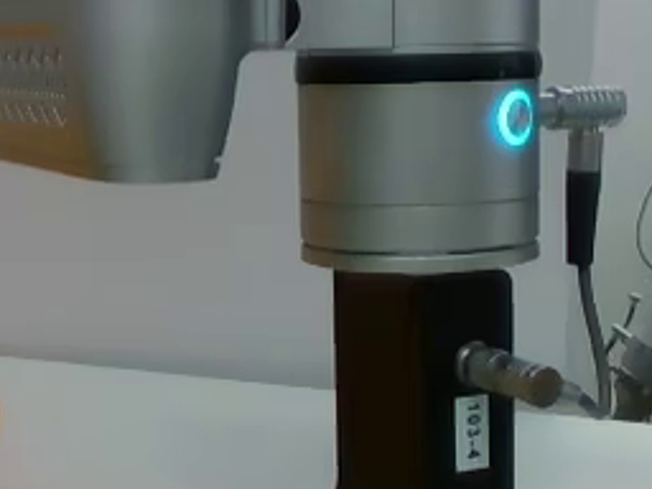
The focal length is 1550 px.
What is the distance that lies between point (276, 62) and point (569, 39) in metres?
0.15

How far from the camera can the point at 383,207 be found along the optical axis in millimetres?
340

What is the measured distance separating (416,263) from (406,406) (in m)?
0.03

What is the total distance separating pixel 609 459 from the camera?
0.72 m

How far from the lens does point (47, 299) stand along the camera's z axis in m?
0.84

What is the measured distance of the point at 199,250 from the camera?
82.7 centimetres

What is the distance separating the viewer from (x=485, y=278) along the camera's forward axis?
34.9 centimetres

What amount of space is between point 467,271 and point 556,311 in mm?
479

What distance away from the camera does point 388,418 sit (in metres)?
0.35

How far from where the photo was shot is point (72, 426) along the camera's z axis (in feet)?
2.40

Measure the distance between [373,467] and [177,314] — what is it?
1.590 feet

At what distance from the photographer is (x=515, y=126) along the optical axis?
0.34m

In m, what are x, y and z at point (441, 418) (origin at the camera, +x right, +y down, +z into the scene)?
(0.026, 0.039, 0.347)

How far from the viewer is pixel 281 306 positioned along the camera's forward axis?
0.83 meters

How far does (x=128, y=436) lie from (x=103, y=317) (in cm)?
13.5

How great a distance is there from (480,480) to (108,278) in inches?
20.06

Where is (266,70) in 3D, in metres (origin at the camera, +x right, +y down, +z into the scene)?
(-0.031, -0.091, 0.803)

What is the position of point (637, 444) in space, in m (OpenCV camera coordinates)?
(0.150, 0.097, 0.753)
